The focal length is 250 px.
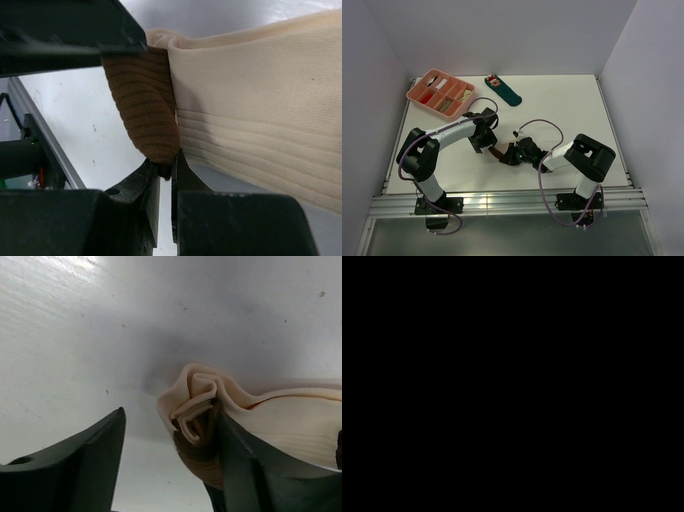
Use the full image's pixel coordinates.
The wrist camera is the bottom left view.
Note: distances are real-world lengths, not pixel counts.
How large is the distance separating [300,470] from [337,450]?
19.0 cm

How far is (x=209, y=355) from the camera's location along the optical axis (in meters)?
0.158

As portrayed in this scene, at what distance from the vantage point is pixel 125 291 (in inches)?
5.20

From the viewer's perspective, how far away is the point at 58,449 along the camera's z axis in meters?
0.088

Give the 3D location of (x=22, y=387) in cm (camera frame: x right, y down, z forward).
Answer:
(-9.8, 0.3, 16.9)

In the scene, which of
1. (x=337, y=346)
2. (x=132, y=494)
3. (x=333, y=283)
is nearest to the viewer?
(x=333, y=283)

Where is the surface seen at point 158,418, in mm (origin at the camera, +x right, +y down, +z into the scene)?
(-9, 26, 191)

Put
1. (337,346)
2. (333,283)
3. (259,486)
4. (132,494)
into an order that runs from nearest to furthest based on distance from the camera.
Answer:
(259,486) → (333,283) → (337,346) → (132,494)

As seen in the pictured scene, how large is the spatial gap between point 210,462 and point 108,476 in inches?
2.95

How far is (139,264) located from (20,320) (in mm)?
73

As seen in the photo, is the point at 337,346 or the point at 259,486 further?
the point at 337,346

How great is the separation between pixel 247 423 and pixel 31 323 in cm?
15.4

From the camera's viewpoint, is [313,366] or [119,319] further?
[313,366]

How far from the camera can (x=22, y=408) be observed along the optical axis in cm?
18.0

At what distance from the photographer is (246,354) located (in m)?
0.158

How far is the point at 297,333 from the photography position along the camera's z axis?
5.90 inches

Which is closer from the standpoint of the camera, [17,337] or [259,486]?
[259,486]

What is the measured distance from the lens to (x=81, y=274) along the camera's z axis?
0.126 meters

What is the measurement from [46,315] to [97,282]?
0.035m

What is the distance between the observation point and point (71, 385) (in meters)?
0.169

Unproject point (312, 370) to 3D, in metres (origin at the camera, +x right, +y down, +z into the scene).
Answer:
(0.097, -0.009, 0.168)

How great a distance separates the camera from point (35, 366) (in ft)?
0.521

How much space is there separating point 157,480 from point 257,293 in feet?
0.629
